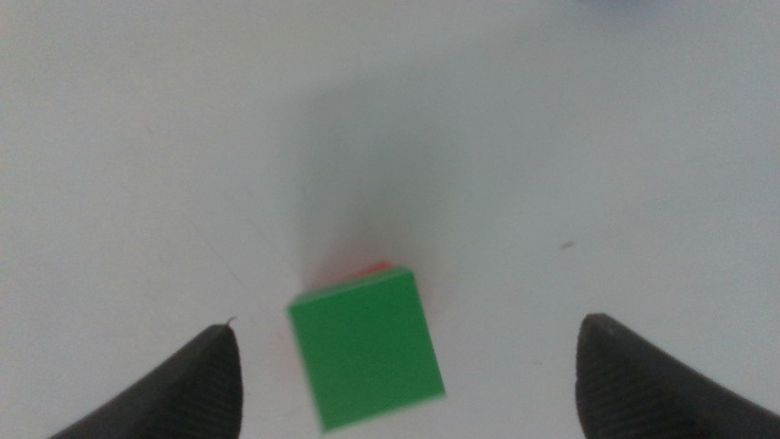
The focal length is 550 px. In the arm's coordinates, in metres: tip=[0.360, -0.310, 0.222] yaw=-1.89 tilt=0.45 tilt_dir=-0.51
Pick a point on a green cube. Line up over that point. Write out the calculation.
Green cube: at (366, 348)
Going straight down, the gripper lands at: (385, 313)
Offset right in the image ≈ -0.007 m
Offset up in the image ≈ -0.013 m
Image right, in the arm's axes = (cos(yaw), sin(yaw)) = (cos(-1.89), sin(-1.89)) = (-0.314, -0.949)
Image up, in the arm's axes = (-sin(yaw), cos(yaw)) = (0.949, -0.314)
Move = offset right × image right + offset up × image up = -0.007 × (-0.314, -0.949) + (-0.013) × (0.949, -0.314) = (-0.010, 0.011) m
Goal = tip + move = (0.360, -0.310) + (-0.010, 0.011) = (0.350, -0.299) m
Distance to move = √((-0.010)² + 0.011²) = 0.015 m
Lined up already (within 0.02 m)? 0.015 < 0.02, so yes
